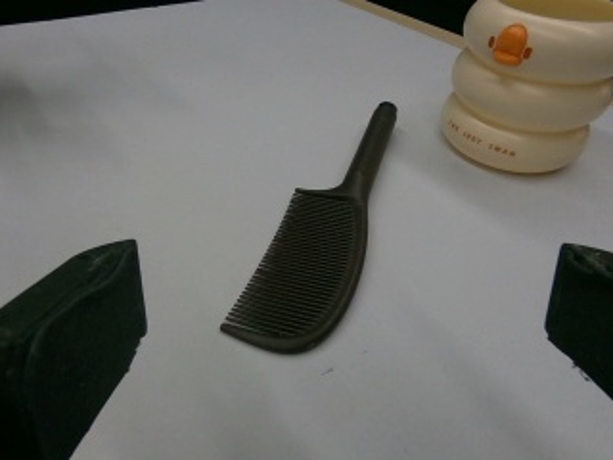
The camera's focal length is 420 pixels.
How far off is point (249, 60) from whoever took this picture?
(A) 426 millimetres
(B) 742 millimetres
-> A
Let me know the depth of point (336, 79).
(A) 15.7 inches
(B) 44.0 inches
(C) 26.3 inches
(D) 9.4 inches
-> A
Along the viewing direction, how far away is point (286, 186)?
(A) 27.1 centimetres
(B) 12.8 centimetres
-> A
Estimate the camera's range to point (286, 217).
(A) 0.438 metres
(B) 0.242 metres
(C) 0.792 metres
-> B
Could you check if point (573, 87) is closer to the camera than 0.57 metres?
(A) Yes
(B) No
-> A
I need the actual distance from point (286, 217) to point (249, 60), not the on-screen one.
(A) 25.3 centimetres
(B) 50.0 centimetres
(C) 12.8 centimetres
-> A
